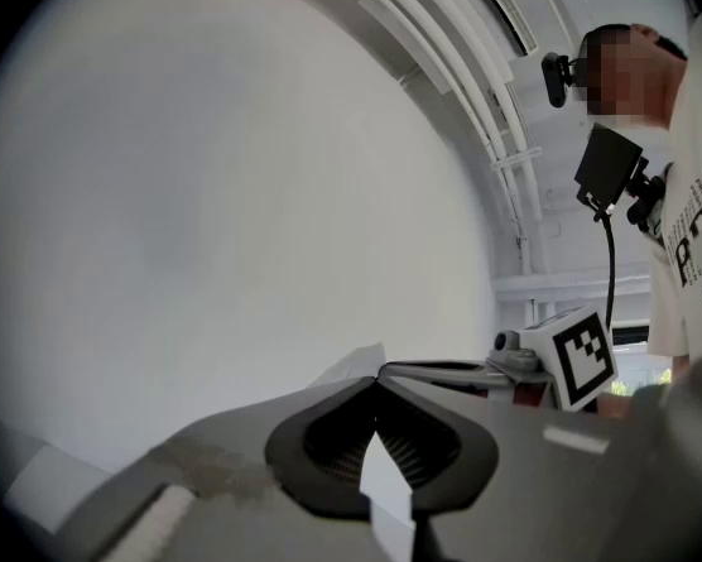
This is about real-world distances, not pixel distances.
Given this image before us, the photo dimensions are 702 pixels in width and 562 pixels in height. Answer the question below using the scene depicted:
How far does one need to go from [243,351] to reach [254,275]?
156 millimetres

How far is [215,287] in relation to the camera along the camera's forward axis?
0.331 metres

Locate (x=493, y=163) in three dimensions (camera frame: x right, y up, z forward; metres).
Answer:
(1.080, 0.915, 1.096)

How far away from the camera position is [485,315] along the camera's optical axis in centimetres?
125.9

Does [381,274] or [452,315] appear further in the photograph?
[452,315]

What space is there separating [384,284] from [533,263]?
6.044 feet

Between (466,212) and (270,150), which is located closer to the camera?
(270,150)

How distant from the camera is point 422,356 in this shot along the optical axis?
2.315 feet

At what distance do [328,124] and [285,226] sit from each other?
0.390 meters

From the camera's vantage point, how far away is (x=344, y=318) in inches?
19.66

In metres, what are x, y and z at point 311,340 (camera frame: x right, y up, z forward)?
(-0.095, -0.141, 0.441)

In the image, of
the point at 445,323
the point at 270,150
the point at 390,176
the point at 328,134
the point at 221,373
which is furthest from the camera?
the point at 445,323

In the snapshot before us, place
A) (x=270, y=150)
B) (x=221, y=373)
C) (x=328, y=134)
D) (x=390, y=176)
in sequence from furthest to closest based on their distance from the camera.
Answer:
(x=390, y=176) > (x=328, y=134) > (x=270, y=150) > (x=221, y=373)

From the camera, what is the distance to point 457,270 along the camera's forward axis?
37.80 inches

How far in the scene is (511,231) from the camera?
1654 mm

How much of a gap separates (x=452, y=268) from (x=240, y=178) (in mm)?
974

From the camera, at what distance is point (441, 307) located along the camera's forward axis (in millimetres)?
820

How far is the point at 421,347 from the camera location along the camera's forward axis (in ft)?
2.294

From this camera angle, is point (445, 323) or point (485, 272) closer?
point (445, 323)

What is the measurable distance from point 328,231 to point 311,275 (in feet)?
0.421

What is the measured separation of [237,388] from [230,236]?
0.306 meters

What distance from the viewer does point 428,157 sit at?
34.79 inches

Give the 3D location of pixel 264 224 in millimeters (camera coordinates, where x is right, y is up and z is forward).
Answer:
(-191, 124, 395)
